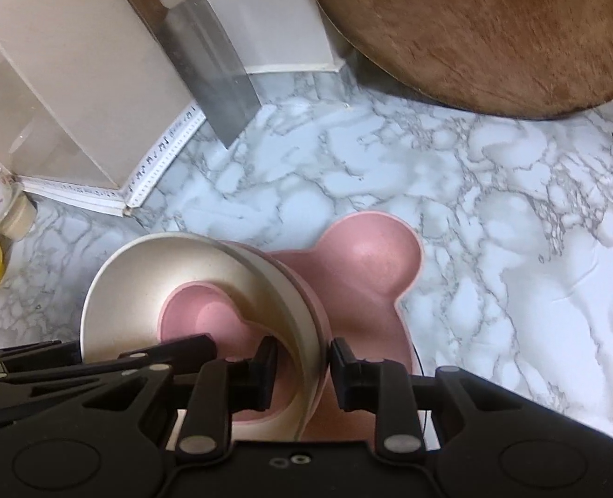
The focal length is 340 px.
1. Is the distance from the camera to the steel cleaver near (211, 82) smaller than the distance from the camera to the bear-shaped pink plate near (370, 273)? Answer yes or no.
No
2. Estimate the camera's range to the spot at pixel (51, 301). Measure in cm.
38.1 cm
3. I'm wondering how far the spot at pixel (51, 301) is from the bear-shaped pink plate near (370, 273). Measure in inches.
16.6 in
